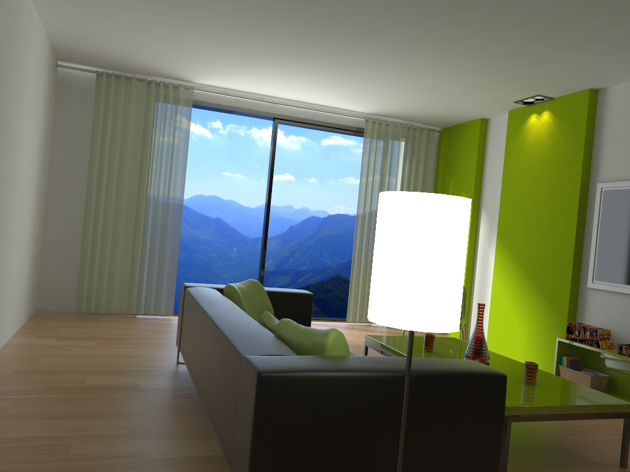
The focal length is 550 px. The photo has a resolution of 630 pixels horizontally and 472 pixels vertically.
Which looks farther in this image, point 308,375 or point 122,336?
point 122,336

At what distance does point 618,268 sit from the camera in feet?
15.0

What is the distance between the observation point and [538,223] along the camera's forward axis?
5.40m

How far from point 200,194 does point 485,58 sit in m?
8.92

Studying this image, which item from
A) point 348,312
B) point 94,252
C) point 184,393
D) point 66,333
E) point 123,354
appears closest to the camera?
point 184,393

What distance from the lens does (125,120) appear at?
589cm

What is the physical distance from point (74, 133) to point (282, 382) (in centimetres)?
496

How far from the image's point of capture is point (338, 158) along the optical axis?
12.9 m

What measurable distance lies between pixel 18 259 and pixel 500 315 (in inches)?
184

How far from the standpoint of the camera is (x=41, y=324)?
5.12 meters

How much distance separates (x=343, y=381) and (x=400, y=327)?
432 mm

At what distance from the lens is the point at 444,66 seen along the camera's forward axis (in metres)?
4.71

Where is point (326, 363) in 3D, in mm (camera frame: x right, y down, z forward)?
(43, 461, 1969)

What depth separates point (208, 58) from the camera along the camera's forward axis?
5.10 m

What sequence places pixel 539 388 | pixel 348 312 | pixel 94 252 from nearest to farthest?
pixel 539 388
pixel 94 252
pixel 348 312

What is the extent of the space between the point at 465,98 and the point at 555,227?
63.3 inches

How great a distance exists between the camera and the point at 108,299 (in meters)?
5.91

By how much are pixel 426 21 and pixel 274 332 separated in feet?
8.06

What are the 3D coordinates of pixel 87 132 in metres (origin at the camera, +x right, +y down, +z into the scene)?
(-2.45, -1.12, 5.87)

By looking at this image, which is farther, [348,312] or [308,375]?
[348,312]

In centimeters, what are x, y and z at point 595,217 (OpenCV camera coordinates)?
(249, -17, 484)

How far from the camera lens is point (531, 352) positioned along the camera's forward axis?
5337mm

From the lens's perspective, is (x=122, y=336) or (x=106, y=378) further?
(x=122, y=336)
